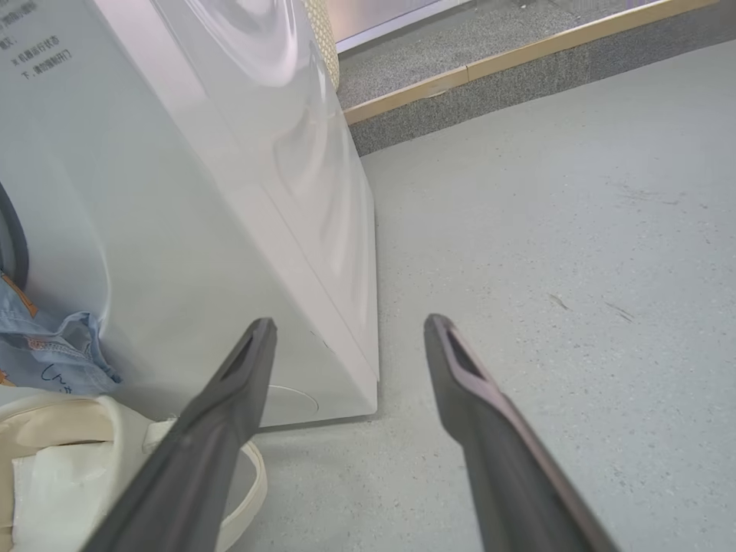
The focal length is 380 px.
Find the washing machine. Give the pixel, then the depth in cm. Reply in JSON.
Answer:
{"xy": [207, 192], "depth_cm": 21.2}

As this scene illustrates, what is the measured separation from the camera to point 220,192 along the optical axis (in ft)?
0.708

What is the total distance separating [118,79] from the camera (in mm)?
164

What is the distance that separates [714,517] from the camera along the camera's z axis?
312 mm

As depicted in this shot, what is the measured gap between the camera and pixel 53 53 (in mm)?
153

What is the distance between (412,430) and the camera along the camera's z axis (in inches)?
17.35

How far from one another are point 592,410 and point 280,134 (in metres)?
0.411

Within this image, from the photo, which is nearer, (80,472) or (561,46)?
(80,472)

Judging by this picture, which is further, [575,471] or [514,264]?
[514,264]

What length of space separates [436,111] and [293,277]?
2.312ft

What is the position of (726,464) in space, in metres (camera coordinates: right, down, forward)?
(0.319, 0.167, 0.334)

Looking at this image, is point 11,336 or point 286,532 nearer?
point 11,336

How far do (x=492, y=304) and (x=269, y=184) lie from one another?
0.361m

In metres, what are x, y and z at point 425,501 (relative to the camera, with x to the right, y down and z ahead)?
(0.059, 0.232, 0.388)

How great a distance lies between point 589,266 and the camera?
0.517 m

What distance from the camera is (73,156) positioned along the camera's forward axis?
0.622 feet

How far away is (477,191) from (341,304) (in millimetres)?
424

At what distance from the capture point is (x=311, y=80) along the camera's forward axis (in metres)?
0.467
